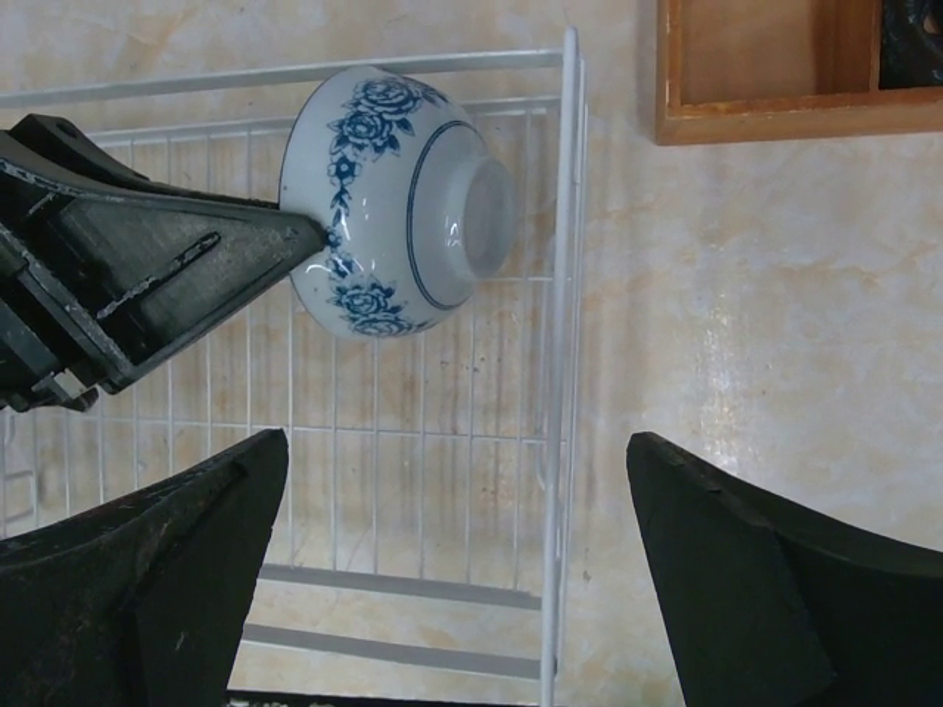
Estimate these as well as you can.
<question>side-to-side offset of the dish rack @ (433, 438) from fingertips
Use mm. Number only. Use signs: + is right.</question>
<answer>-19</answer>
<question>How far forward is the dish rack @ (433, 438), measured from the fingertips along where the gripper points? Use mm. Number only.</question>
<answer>114</answer>
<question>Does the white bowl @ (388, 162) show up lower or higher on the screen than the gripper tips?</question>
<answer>Higher.</answer>
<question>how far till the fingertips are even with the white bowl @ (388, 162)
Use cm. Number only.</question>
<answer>9.7</answer>
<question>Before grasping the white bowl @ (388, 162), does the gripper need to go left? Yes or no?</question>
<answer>Yes.</answer>
